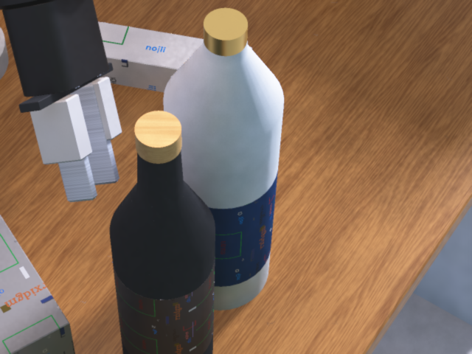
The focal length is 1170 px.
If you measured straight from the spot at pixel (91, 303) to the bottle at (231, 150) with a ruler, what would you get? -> Straight line: 25.6cm.
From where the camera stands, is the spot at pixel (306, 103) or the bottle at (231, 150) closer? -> The bottle at (231, 150) is the nearer one.
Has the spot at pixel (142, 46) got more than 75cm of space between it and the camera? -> yep
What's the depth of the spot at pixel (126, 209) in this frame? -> I'd say 81.2cm.
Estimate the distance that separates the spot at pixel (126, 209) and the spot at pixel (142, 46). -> Straight line: 36.2cm.
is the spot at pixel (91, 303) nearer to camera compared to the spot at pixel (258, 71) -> nope
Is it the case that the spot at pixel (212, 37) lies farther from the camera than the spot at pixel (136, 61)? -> nope
